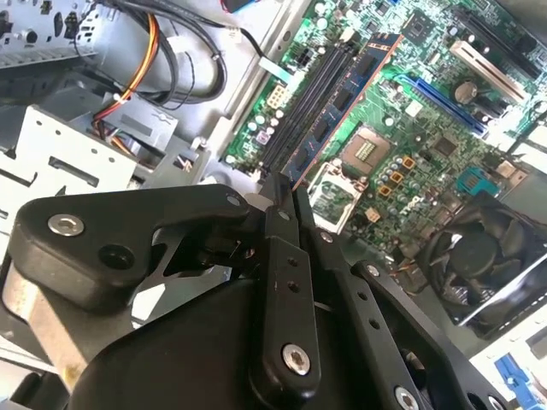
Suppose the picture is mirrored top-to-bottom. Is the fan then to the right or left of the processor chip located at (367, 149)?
right
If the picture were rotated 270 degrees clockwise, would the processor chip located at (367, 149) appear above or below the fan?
below
